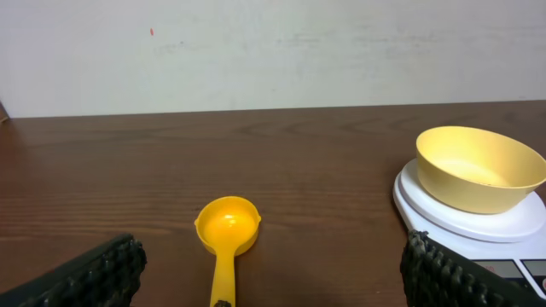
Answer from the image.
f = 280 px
approach-axis distance from fingertips to the bright yellow scoop at (x=228, y=234):
15.8 cm
the pale yellow-green bowl at (x=479, y=167) side relative to gripper (left/right):
Right
the white scale at (x=478, y=223) forward distance from tips along the gripper's axis:
14.0 cm
the bright yellow scoop at (x=228, y=234) side relative to gripper (left/right):
Left
axial distance tip to the pale yellow-green bowl at (x=479, y=167):
21.6 cm
